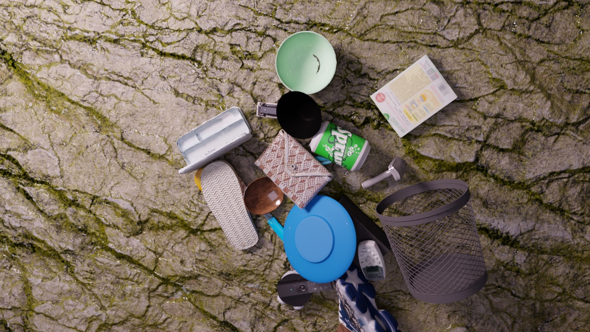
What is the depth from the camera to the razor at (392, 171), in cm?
108.6
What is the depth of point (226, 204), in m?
1.129
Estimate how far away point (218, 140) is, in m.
1.060
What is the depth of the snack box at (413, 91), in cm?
106.0
